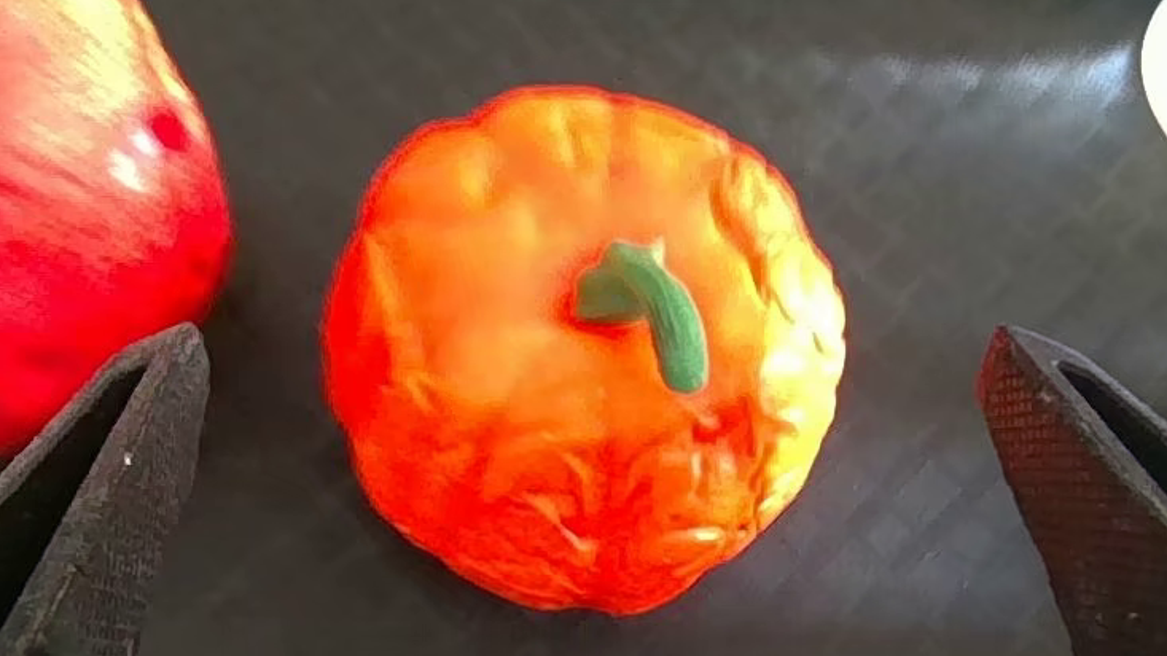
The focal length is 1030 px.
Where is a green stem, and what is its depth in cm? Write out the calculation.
Location: (626, 290)
Edges: (596, 263), (706, 347)
Size in the image = √((706 - 596)² + (347 - 263)²) = 138 px
Real size ≈ 1.7 cm
Depth = focal length · real size / size in the image = 1030 · 1.7 / 138 = 12.7 cm
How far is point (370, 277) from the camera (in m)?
0.137
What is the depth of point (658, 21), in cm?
21.9
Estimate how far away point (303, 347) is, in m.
0.192
